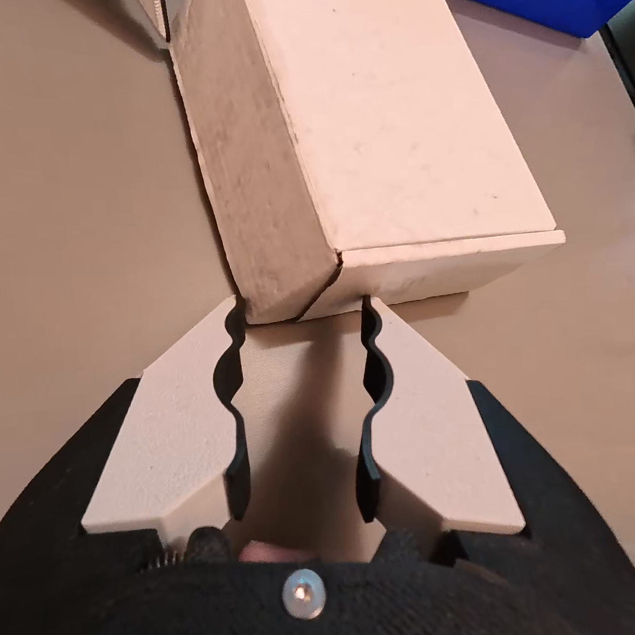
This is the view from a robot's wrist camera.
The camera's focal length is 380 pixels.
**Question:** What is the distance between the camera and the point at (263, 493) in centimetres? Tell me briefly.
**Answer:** The point at (263, 493) lies at roughly 13.5 cm from the camera.

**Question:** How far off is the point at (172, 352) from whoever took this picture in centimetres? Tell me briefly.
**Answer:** In this image, the depth of the point at (172, 352) is roughly 9.9 cm.

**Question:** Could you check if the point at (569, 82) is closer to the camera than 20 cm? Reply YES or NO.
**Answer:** NO.

